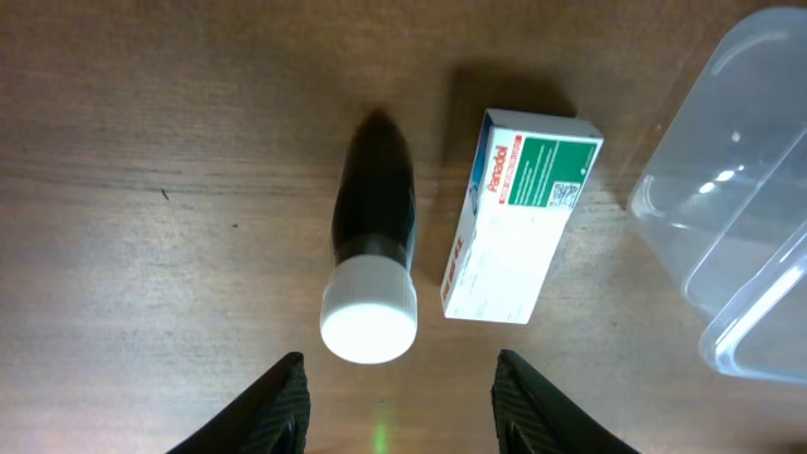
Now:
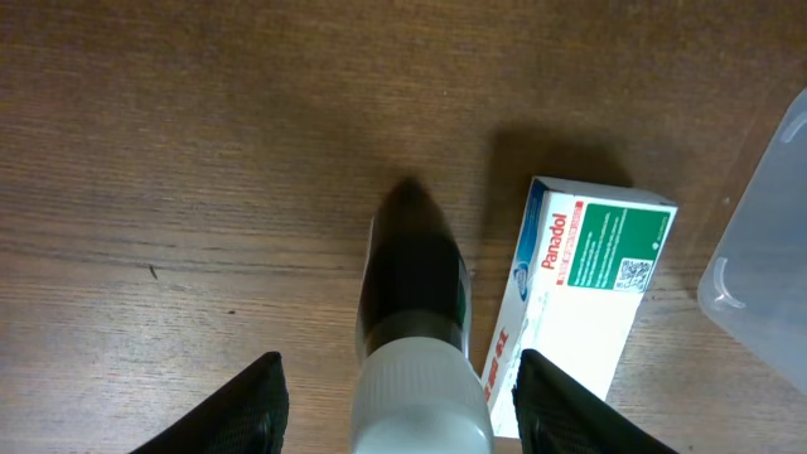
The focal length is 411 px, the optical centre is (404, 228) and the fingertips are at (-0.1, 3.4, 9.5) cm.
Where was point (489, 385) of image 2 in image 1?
[449, 280]
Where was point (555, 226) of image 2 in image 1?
[498, 156]
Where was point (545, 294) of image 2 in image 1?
[489, 211]
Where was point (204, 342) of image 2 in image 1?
[215, 250]
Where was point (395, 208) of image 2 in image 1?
[361, 144]
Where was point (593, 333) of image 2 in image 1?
[529, 241]
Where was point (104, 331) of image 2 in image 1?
[131, 242]
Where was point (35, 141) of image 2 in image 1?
[43, 85]
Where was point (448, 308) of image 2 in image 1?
[396, 232]
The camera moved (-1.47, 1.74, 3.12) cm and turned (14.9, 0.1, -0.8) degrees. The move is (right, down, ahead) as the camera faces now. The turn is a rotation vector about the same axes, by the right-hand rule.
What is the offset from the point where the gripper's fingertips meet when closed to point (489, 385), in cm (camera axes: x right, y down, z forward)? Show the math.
Match in image 1: (449, 280)
Lens distortion: small
Without the rotation = (449, 280) rotated by (-14.9, -0.1, 0.8) degrees = (450, 396)
Shift in x = 450 - 489 = -39 px
Pixels from centre = 450 - 404 = 46 px
Depth = (focal length * move right - pixels from centre * move ahead) / shift = (411 * (-1.47) - 46 * 3.12) / (-39) = (-604.17 - 143.52) / (-39) = -747.69 / (-39) = 19.2 cm
Right of the camera = (x - centre x) * depth / focal length = (489 - 404) * 19.2 / 411 = 4.0 cm
Down from the camera = (y - centre y) * depth / focal length = (385 - 228) * 19.2 / 411 = 7.3 cm
Offset = (right, down, depth) - fingertips = (4.0, 7.3, 19.2) - (-0.1, 3.4, 9.5) = (4.1, 3.9, 9.7) cm
Between the fingers? no
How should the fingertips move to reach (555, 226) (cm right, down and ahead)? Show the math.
Match in image 1: (498, 156)
Lens distortion: small
Without the rotation = (498, 156) rotated by (-14.9, -0.1, 0.8) degrees = (496, 265)
Shift in x = 496 - 555 = -59 px
Pixels from centre = 496 - 404 = 92 px
Depth = (focal length * move right - pixels from centre * move ahead) / shift = (411 * (-1.47) - 92 * 3.12) / (-59) = (-604.17 - 287.04) / (-59) = -891.21 / (-59) = 15.1 cm
Right of the camera = (x - centre x) * depth / focal length = (555 - 404) * 15.1 / 411 = 5.5 cm
Down from the camera = (y - centre y) * depth / focal length = (226 - 228) * 15.1 / 411 = -0.1 cm
Offset = (right, down, depth) - fingertips = (5.5, -0.1, 15.1) - (-0.1, 3.4, 9.5) = (5.6, -3.5, 5.6) cm
Between the fingers? no
